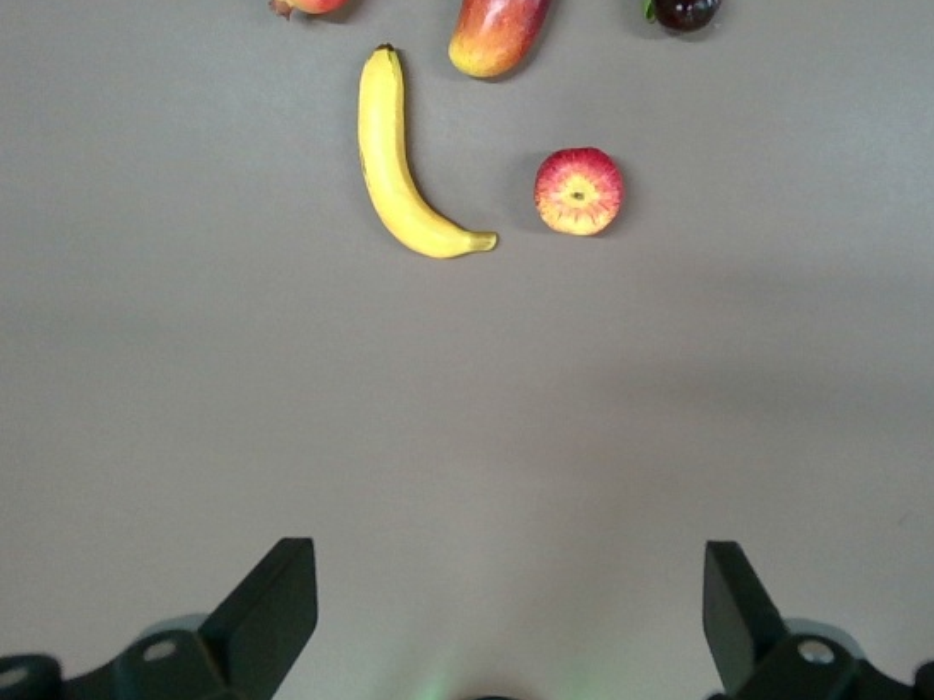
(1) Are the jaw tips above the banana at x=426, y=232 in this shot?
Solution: No.
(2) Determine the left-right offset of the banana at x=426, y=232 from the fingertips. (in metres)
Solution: Left 0.098 metres.
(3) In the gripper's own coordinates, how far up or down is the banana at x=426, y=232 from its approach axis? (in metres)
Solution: Up 0.107 metres.
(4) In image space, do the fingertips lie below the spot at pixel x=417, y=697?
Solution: No.
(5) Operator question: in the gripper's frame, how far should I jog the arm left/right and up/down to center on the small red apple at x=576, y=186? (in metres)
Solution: Right 0.031 metres, up 0.142 metres.
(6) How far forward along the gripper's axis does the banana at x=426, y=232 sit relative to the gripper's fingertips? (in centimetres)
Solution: 42.1 centimetres.
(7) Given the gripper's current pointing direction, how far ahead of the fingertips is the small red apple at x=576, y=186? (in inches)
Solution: 15.0 inches.
